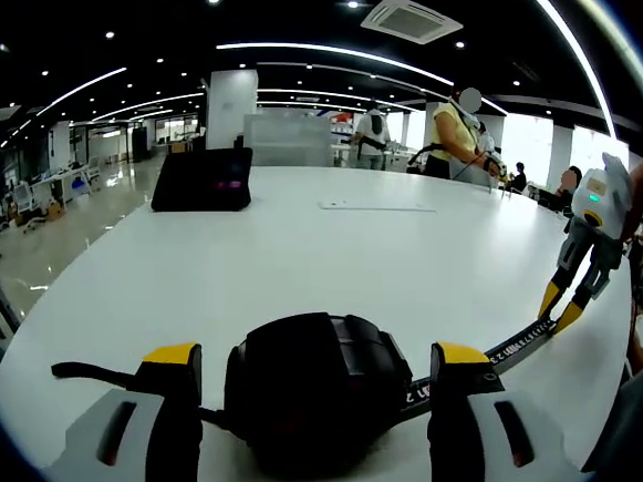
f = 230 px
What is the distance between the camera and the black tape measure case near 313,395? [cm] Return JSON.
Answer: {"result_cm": 5.8}
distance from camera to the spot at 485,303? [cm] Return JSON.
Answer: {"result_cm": 22.3}
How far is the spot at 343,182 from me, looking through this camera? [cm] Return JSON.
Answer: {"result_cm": 76.3}
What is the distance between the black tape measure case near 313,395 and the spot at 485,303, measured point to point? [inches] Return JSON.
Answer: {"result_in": 10.2}
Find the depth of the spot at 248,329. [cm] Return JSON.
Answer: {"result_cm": 18.4}
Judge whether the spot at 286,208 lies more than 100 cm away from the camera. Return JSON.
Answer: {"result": false}
